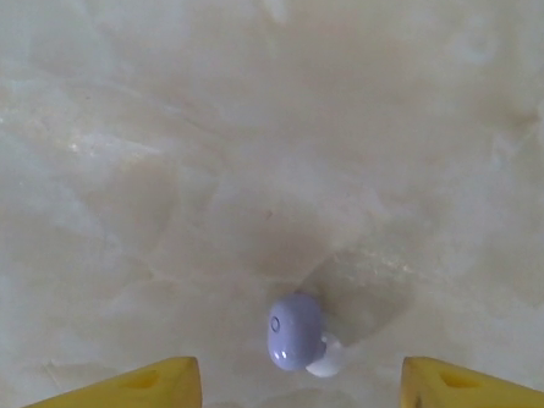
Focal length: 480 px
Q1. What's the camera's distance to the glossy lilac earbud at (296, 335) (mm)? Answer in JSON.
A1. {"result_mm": 131}

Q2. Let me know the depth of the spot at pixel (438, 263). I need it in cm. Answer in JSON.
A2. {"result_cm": 14.8}

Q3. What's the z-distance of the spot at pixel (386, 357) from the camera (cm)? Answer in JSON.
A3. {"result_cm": 14.9}

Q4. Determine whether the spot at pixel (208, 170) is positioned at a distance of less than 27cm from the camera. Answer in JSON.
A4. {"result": true}

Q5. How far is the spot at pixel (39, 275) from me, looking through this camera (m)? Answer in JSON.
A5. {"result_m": 0.135}

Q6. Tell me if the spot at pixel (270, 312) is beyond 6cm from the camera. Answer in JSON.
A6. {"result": true}

